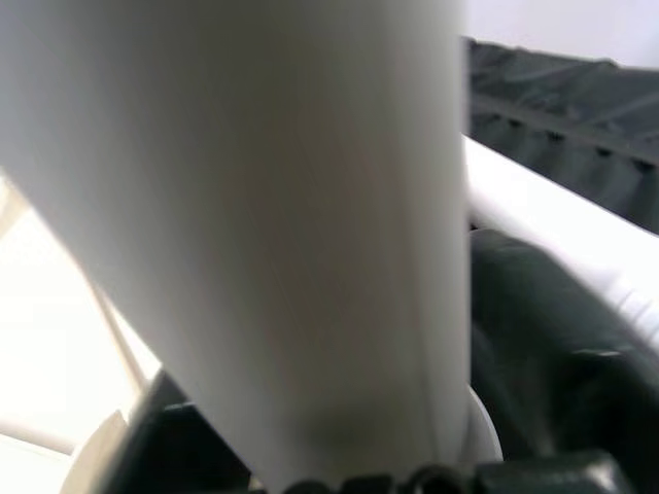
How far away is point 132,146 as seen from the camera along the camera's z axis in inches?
1.78

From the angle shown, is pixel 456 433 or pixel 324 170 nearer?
pixel 324 170

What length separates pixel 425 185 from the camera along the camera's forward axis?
0.181ft

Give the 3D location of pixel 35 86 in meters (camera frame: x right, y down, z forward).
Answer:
(-0.031, -0.016, 0.043)

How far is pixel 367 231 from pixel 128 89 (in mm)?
31

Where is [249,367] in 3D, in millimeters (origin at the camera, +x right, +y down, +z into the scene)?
(-11, 18, 59)

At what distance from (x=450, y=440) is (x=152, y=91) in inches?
2.70

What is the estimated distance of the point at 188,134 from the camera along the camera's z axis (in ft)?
0.146

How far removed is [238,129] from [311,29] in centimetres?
1.3

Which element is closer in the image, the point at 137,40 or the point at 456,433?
the point at 137,40

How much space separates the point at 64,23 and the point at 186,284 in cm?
3.0

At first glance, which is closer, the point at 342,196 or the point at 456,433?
the point at 342,196

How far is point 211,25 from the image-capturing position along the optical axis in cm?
4.1

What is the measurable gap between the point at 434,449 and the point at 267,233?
0.047 metres

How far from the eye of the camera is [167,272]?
2.06 inches

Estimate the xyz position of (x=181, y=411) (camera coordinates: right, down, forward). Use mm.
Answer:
(-23, 26, 64)

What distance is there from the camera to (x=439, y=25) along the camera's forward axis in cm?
5.1

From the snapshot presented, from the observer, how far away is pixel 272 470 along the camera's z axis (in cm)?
6.5

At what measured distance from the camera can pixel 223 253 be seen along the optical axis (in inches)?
1.97

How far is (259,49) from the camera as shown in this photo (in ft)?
0.137
